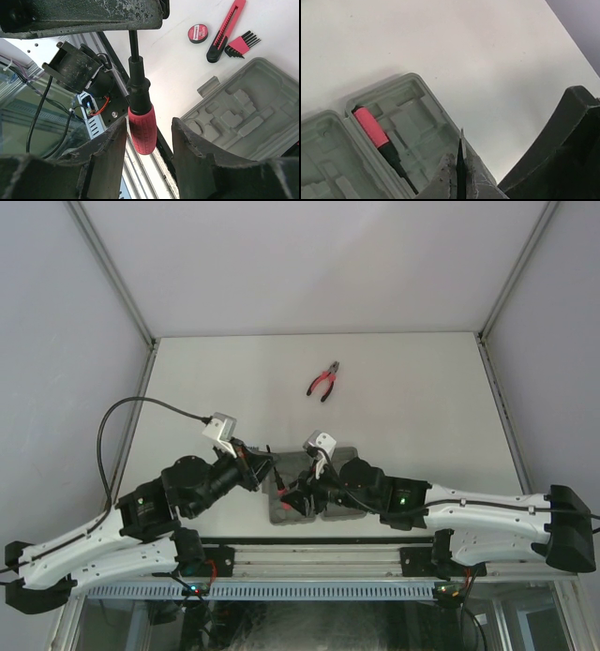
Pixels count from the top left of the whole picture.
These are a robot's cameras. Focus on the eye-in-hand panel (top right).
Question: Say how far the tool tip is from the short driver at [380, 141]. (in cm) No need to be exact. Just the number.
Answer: 28

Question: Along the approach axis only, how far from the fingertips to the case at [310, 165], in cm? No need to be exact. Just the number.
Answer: 12

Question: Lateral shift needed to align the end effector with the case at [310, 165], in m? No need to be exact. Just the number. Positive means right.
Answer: -0.17

